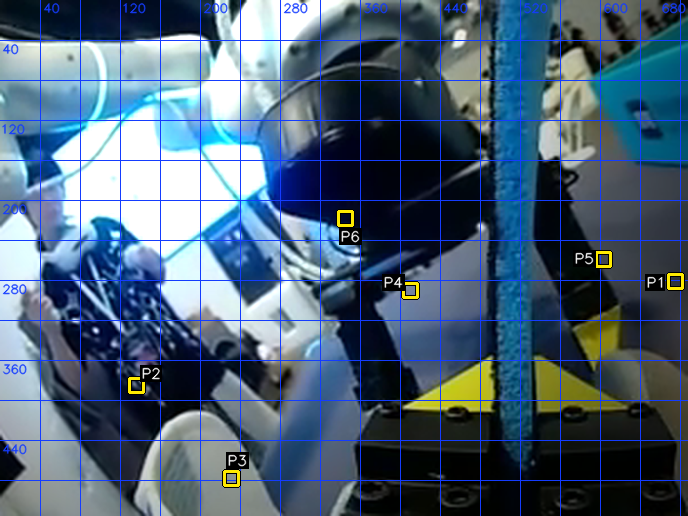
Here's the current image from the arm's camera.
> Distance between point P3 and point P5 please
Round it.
I'd say 16 inches.
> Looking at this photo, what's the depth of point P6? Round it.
Estimated at 8 inches.
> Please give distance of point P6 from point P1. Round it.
About 10 inches apart.
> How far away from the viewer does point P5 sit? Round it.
I'd estimate 17 inches.
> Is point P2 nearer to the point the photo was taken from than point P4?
Nope.
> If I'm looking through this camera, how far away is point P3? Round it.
I'd say 6 inches.
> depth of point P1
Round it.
12 inches from the camera.
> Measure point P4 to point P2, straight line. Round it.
I'd say 40 inches.
